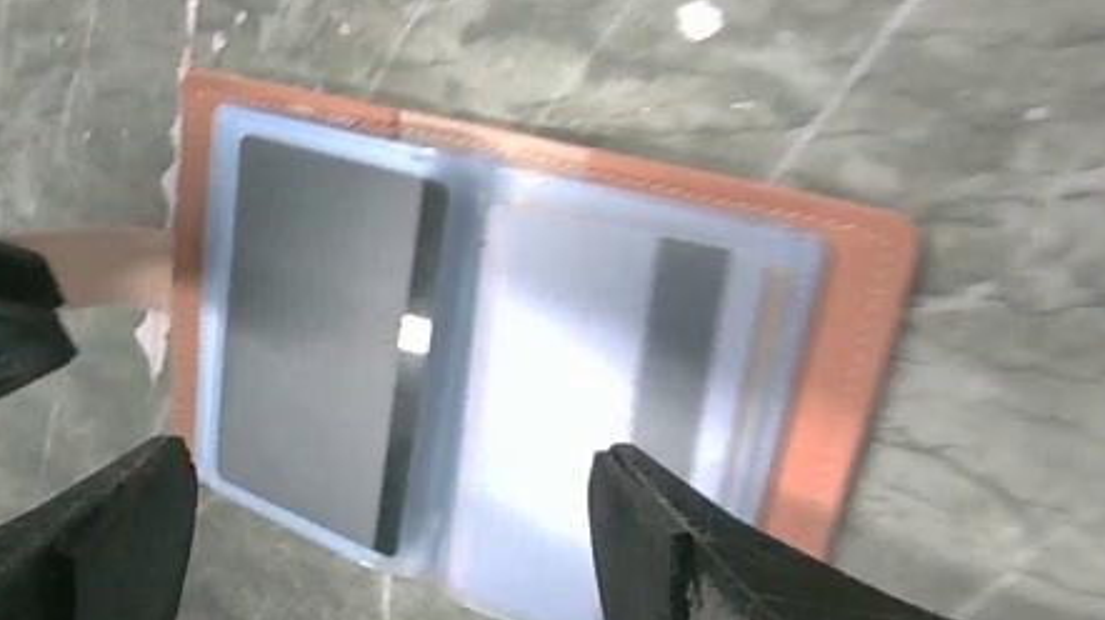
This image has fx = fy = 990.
depth at the card holder at column 428, row 308 (centimeters) ... 20.0
grip width for the card holder at column 428, row 308 (centimeters) ... 10.0
